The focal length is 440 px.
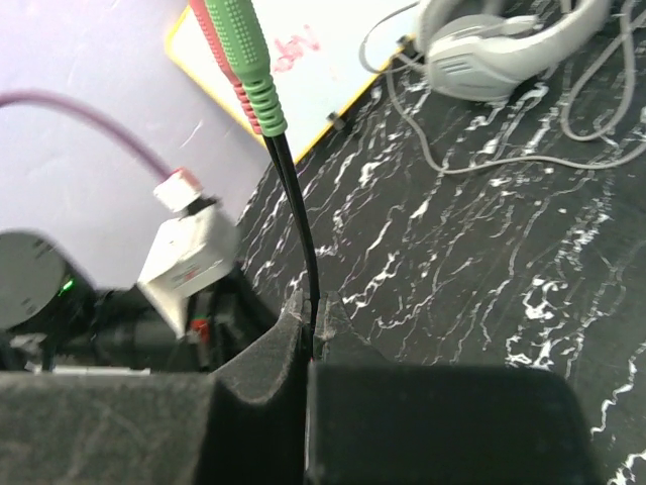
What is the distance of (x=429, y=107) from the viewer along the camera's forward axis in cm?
58.9

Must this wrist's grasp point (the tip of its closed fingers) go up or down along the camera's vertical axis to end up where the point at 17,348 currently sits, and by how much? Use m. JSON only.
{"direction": "down", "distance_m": 0.048}

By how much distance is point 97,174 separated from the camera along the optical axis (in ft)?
2.400

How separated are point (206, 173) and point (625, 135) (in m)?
0.651

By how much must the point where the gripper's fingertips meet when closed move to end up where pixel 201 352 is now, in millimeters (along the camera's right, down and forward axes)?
(-77, 52, 138)

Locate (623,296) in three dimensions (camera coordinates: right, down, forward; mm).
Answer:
(255, 46, 358)

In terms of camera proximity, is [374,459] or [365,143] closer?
[374,459]

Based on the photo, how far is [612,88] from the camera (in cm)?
42.0

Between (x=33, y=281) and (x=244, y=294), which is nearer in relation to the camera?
(x=33, y=281)

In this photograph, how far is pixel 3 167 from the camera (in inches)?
26.18

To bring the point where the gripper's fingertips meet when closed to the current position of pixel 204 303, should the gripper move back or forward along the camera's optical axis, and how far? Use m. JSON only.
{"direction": "forward", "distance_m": 0.129}

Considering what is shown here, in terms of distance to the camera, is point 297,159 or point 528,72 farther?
point 297,159

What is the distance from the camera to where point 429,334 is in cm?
48.0

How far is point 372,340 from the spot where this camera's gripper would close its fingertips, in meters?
0.402

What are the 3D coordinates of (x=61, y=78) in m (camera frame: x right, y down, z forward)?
(-0.382, -0.240, 0.651)

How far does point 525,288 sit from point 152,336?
336 millimetres

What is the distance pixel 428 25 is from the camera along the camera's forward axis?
512 mm

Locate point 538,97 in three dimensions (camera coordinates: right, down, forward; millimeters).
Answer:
(239, -161, 475)

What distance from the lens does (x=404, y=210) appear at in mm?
564

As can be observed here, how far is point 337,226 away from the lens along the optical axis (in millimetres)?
647

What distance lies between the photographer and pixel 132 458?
3.0cm

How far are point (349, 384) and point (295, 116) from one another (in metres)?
0.706

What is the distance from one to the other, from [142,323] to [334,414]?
294 millimetres

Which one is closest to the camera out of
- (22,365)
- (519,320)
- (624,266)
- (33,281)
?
(33,281)

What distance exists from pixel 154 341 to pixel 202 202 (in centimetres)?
10.2

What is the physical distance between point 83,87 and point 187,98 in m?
0.152

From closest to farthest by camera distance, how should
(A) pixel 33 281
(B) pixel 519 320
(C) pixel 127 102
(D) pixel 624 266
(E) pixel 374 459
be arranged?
(E) pixel 374 459
(A) pixel 33 281
(D) pixel 624 266
(B) pixel 519 320
(C) pixel 127 102
